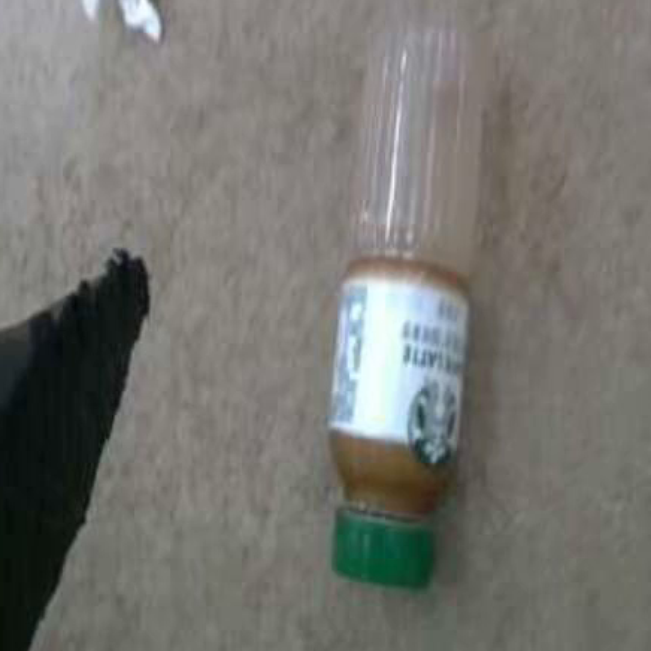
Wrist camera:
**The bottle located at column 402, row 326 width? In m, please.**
0.049 m.

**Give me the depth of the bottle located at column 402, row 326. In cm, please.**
26.6 cm.

